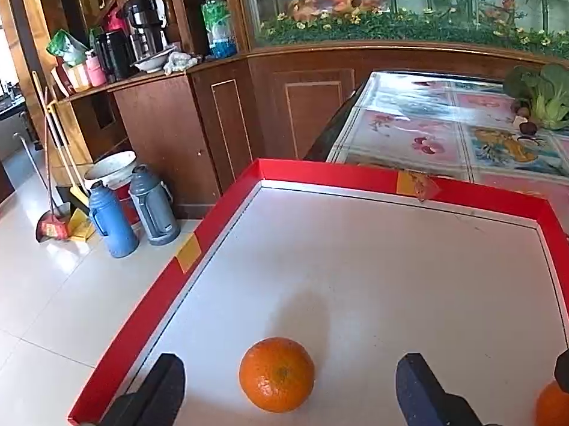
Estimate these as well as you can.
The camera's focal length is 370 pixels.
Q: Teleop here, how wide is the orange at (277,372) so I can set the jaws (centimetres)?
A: My estimate is 3.4 cm.
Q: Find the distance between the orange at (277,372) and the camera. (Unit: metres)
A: I'd say 0.155 m.
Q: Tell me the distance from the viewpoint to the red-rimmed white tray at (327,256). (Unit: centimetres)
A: The red-rimmed white tray at (327,256) sits about 25.4 cm away.
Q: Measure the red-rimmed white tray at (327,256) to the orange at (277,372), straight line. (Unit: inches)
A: It's about 4.6 in.
